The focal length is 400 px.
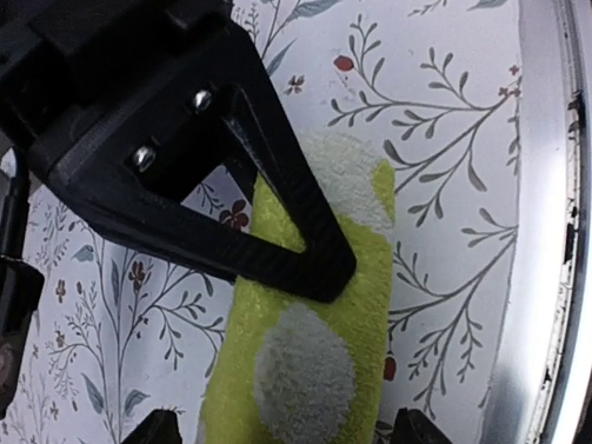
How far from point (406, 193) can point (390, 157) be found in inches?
0.64

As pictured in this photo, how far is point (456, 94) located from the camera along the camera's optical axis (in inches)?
5.55

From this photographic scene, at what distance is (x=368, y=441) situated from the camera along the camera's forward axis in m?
0.103

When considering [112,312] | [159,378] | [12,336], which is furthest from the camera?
[112,312]

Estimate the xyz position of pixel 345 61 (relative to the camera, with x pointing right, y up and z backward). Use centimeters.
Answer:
(2.2, 7.2, -17.0)

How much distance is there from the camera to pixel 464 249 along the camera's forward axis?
13.0 centimetres

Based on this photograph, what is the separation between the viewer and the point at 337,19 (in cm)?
17.7

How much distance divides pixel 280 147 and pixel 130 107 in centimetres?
4.1

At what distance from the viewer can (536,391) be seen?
0.117 m

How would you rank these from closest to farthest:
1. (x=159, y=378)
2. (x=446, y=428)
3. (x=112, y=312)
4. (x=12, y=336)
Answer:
1. (x=12, y=336)
2. (x=446, y=428)
3. (x=159, y=378)
4. (x=112, y=312)

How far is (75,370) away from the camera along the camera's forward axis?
23.1cm

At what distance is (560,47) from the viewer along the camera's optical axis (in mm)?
131

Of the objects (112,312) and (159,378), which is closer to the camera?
(159,378)

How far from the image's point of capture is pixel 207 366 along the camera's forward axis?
0.572 ft

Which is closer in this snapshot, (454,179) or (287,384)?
(287,384)

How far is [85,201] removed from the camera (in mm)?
81

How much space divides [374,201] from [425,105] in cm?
5.7

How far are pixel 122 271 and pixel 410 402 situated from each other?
0.566 feet

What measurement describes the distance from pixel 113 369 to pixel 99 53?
7.64 inches

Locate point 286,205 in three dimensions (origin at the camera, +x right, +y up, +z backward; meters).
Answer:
(-0.003, 0.005, -0.110)

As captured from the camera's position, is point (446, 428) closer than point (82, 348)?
Yes

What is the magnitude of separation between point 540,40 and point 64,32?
0.158 metres

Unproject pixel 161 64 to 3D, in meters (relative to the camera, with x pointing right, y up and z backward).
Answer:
(-0.033, 0.040, -0.092)
